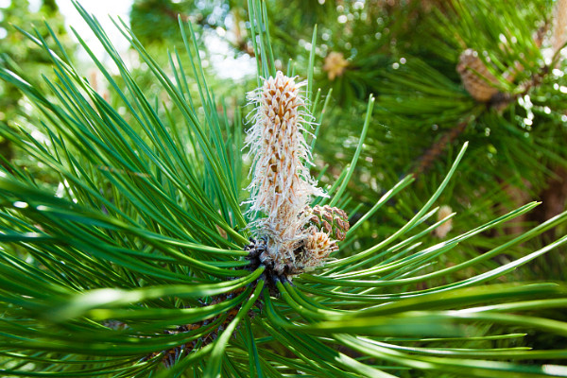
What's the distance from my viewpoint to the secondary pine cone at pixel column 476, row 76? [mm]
It's about 448 millimetres away.

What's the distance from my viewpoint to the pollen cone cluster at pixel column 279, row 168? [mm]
It's about 248 millimetres away.

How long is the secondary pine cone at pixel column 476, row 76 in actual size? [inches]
It's 2 inches long.

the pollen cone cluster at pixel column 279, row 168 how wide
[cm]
I'd say 3 centimetres.

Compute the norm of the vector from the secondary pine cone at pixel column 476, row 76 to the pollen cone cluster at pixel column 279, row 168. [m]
The distance is about 0.27 metres.

